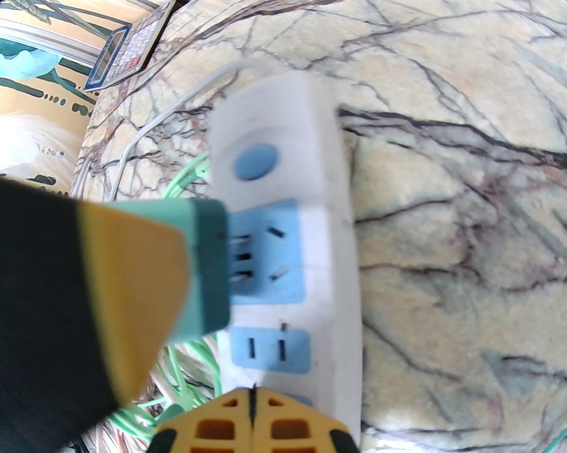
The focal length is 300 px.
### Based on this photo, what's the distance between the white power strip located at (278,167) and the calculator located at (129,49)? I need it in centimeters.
Around 40.4 centimeters.

